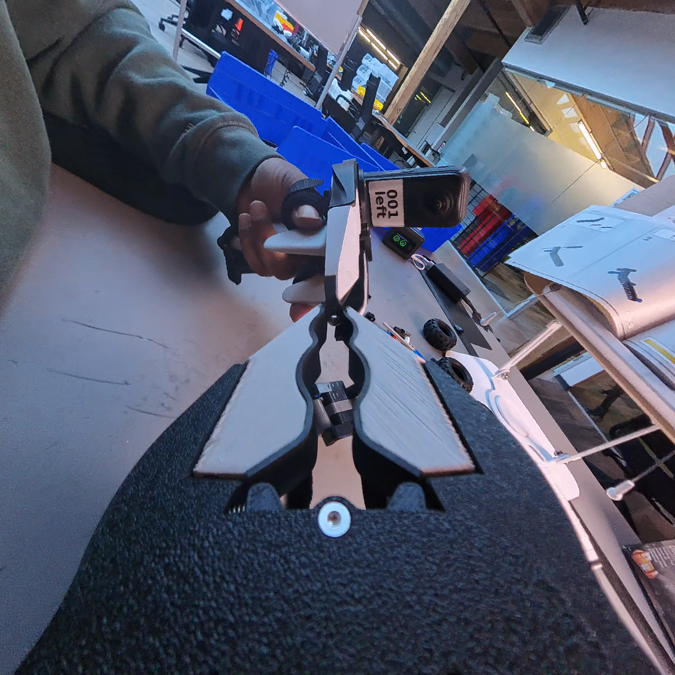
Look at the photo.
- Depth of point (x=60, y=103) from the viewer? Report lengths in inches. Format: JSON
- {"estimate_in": 9.9}
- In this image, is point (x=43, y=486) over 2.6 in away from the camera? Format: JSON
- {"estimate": true}
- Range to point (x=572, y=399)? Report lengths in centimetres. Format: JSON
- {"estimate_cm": 316.1}
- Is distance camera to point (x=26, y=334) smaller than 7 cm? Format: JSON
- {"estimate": false}
